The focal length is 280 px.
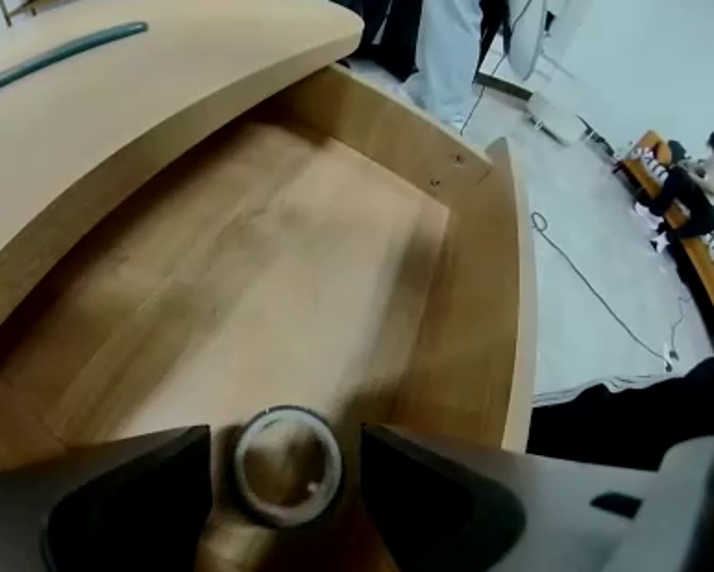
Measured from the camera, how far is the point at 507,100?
1.929m

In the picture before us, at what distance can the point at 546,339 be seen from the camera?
732 millimetres

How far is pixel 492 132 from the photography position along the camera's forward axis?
139.3cm

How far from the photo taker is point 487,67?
5.850ft

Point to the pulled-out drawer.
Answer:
(256,263)
